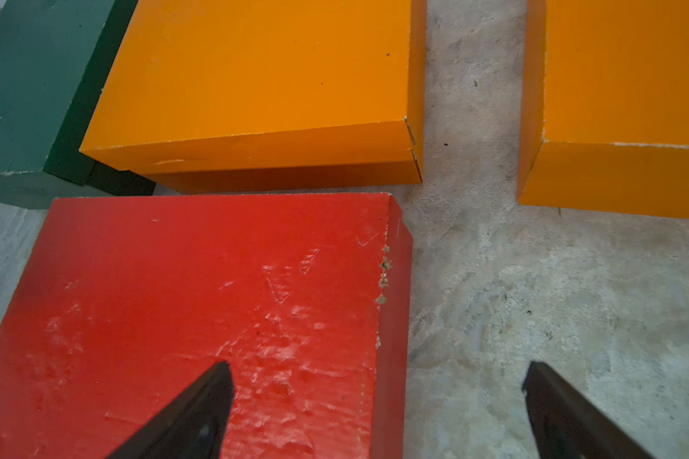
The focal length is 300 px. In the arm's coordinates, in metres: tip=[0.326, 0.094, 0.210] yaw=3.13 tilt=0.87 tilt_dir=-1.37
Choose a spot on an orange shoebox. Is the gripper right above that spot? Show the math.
Orange shoebox: at (263, 88)
Going straight down, the gripper lands at: (441, 351)
Offset right in the picture ≈ -0.137 m
Offset up in the picture ≈ 0.205 m
Picture right, in the arm's axes = (cos(yaw), sin(yaw)) = (cos(3.13), sin(3.13)) = (-1.000, 0.012)
Picture up, in the arm's axes = (-sin(yaw), cos(yaw)) = (-0.012, -1.000)
Move = offset right × picture right + offset up × picture up = -0.137 × (-1.000, 0.012) + 0.205 × (-0.012, -1.000) = (0.135, -0.207) m
New position = tip + move = (0.326, 0.094) + (0.135, -0.207) = (0.461, -0.113) m
Distance to move = √(0.135² + (-0.207)²) = 0.247 m
Lined up (within 0.02 m)? 0.247 ≥ 0.02, so no
